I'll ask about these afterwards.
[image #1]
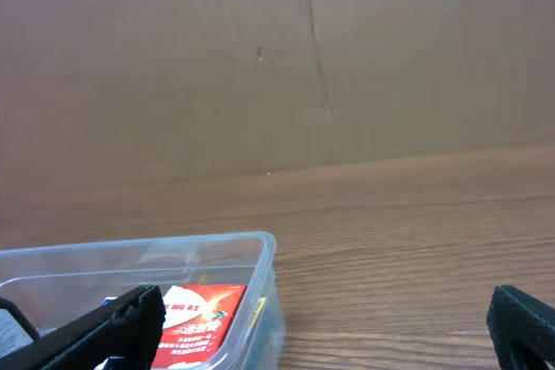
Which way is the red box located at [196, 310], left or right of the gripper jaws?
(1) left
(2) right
1
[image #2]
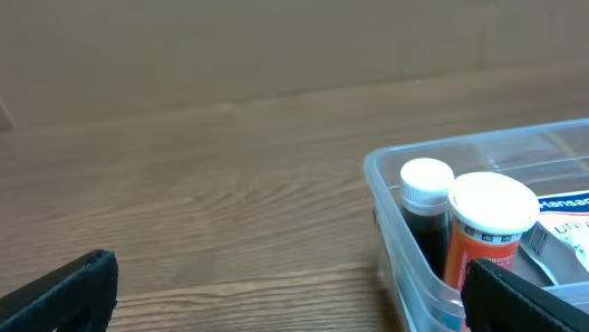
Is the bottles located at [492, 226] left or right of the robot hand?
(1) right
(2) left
1
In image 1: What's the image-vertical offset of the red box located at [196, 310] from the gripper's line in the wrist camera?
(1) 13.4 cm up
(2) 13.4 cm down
2
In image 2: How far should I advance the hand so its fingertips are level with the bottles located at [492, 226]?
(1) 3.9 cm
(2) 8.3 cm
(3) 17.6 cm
1
